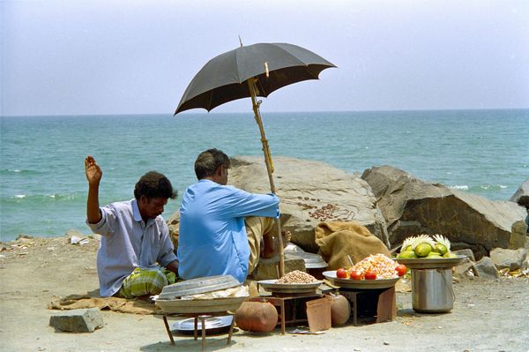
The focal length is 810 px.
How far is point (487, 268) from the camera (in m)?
9.961
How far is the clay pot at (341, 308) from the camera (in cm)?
708.2
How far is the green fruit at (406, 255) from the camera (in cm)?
763.3
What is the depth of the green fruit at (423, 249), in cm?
757.0
